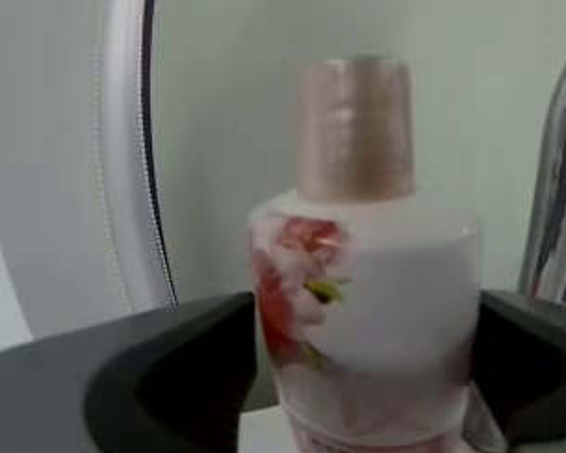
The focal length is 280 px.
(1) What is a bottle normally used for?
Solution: Holding liquids
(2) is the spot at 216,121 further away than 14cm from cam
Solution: yes
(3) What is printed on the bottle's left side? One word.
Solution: Flowers
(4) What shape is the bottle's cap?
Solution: The cap is roughly cylindrical.
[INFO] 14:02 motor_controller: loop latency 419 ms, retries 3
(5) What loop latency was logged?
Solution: The logged loop latency was 419 ms.
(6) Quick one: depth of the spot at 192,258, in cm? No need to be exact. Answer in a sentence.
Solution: The depth is 31cm.
